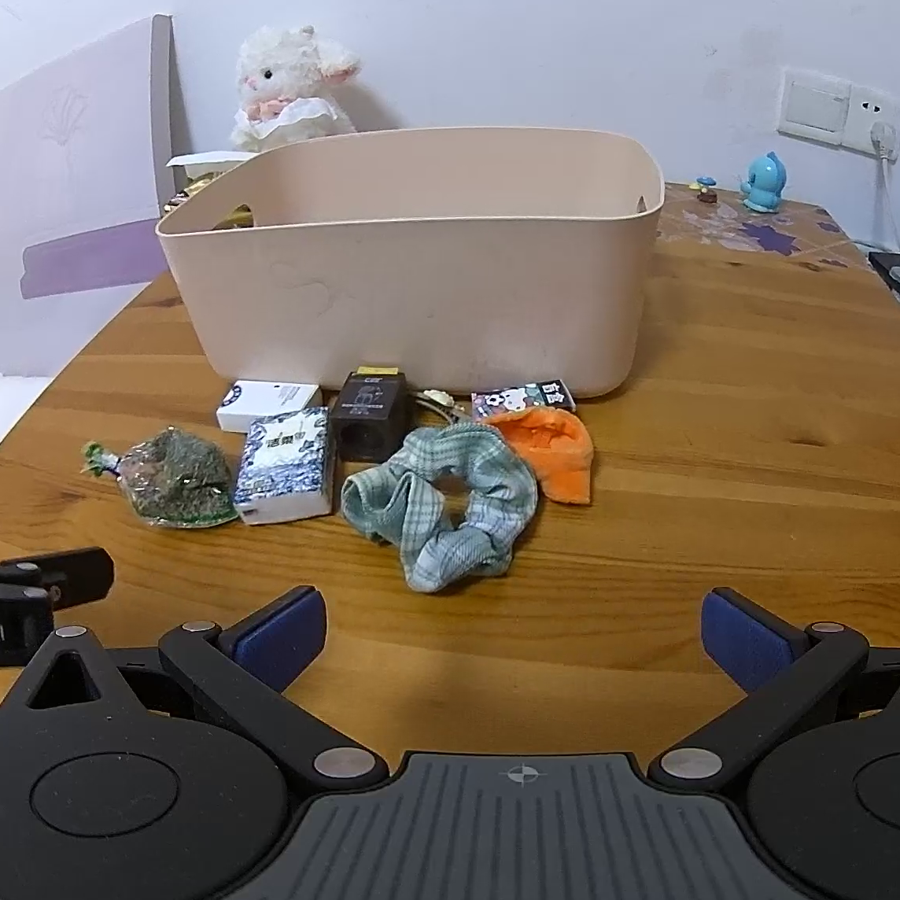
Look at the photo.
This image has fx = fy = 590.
Q1. If this photo were cut into a left photo and a right photo, which one, right or left, would the blue figurine near <762, 184> mostly fit into?
A1. Right.

Q2. To get the blue figurine near <762, 184> out of the picture by the longest sideways route, do I slide it right or left?
A2. Left.

